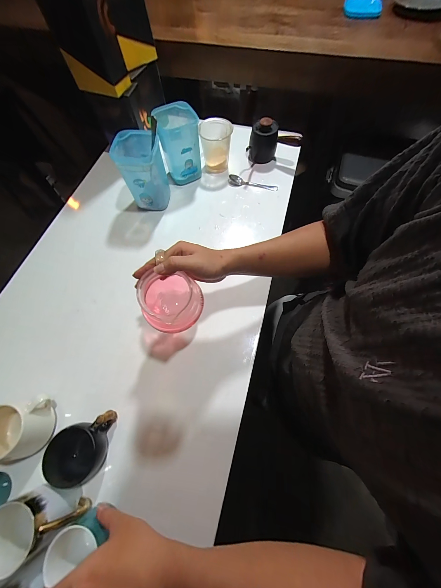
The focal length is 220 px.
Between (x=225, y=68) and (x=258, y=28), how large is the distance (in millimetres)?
125

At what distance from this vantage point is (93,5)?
0.411 m

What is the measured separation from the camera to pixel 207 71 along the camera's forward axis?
2.232ft

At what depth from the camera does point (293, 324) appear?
1.496 feet

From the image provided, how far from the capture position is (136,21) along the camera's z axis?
54.5 centimetres

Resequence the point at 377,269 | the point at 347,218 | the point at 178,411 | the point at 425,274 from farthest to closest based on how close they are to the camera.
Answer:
the point at 178,411
the point at 347,218
the point at 377,269
the point at 425,274

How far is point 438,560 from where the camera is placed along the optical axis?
0.169 meters

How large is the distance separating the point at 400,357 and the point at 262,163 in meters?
0.642

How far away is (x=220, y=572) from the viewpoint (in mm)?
232

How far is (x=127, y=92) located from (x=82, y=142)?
1246 millimetres

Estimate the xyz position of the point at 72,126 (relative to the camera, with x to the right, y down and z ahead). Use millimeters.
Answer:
(-890, -1008, 1335)

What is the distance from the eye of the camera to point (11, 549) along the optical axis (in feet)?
0.948

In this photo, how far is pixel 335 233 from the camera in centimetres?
34.2

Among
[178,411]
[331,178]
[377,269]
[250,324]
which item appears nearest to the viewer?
[377,269]

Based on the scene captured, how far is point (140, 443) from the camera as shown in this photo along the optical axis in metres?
0.387

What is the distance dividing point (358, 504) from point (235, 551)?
28.7 cm

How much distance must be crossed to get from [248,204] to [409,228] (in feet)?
1.472

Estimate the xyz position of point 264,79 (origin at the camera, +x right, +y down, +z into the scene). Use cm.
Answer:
(12.9, -62.9, 65.0)

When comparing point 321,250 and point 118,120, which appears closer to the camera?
point 321,250

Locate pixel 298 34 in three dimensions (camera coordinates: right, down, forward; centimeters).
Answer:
(20.9, -69.3, 59.3)

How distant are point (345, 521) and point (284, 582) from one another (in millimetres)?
252

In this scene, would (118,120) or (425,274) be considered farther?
(118,120)

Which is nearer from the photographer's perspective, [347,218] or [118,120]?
[347,218]
